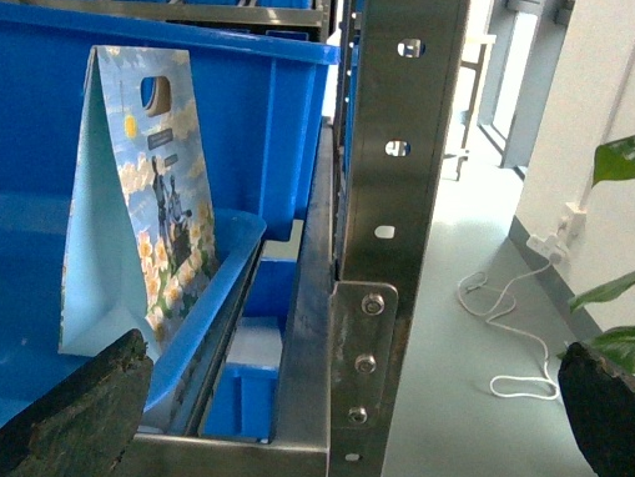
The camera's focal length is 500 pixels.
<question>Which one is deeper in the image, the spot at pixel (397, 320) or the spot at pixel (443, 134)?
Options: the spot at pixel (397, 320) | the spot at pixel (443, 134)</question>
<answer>the spot at pixel (397, 320)</answer>
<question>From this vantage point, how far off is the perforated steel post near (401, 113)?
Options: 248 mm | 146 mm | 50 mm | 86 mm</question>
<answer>248 mm</answer>
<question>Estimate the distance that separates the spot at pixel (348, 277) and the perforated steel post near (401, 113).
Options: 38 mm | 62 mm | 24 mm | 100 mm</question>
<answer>100 mm</answer>
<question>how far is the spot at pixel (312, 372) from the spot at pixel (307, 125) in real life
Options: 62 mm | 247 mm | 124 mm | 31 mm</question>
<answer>247 mm</answer>
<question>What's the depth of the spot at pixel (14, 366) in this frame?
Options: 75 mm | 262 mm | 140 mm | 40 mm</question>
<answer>262 mm</answer>
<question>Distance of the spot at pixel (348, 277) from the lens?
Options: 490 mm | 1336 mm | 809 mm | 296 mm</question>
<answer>296 mm</answer>
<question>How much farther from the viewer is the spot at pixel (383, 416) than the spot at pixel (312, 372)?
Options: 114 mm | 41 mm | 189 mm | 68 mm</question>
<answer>114 mm</answer>
